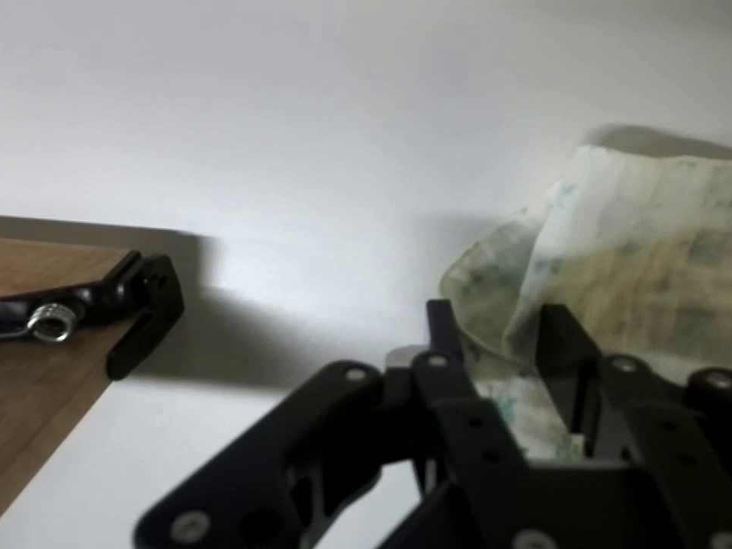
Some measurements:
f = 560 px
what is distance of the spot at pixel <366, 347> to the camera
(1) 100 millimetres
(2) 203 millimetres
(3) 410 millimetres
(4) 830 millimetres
(2)
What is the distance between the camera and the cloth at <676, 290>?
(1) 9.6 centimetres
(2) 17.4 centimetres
(2)
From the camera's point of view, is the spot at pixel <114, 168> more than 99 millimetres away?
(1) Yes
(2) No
(1)
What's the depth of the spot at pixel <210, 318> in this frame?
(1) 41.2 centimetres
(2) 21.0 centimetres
(2)
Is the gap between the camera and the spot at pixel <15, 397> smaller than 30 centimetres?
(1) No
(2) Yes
(2)
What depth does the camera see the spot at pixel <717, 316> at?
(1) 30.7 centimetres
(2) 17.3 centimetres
(2)
